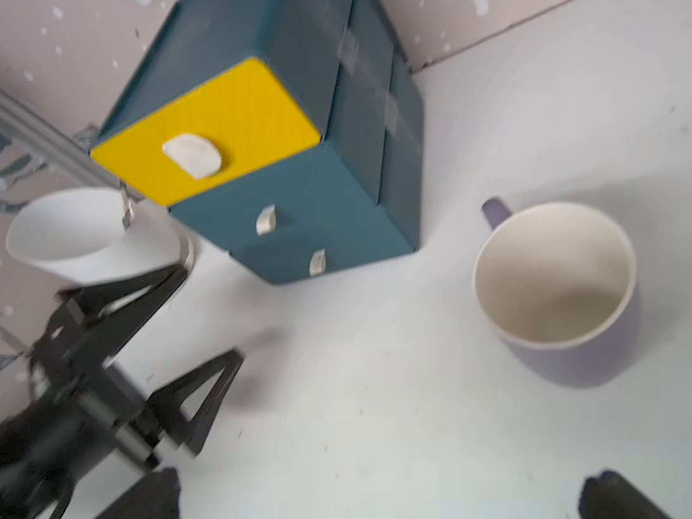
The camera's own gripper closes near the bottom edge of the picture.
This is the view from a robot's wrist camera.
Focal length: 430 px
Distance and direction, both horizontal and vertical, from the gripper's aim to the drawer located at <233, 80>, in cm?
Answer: Left 9.2 centimeters, up 5.7 centimeters
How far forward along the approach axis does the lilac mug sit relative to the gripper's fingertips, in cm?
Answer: 18.4 centimeters
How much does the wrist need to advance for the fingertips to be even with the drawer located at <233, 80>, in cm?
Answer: 21.9 centimeters
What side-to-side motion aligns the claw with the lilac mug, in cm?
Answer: Right 11.6 centimeters
